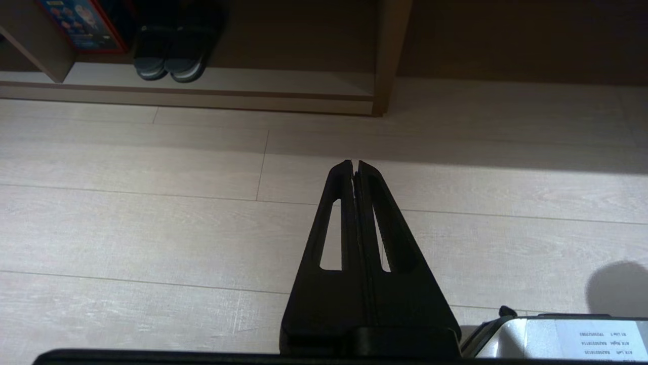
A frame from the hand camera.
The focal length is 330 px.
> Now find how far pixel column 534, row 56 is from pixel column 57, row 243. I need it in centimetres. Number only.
128.8
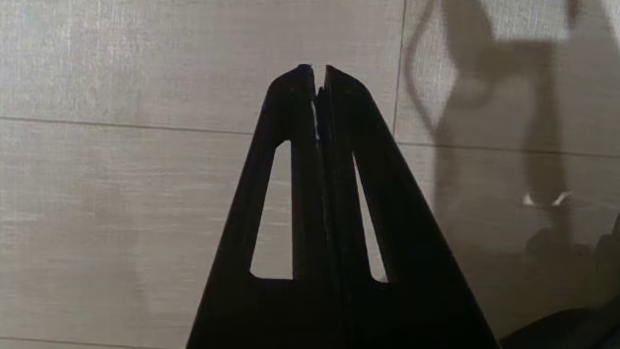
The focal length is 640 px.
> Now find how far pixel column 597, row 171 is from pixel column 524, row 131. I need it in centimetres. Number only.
7.2
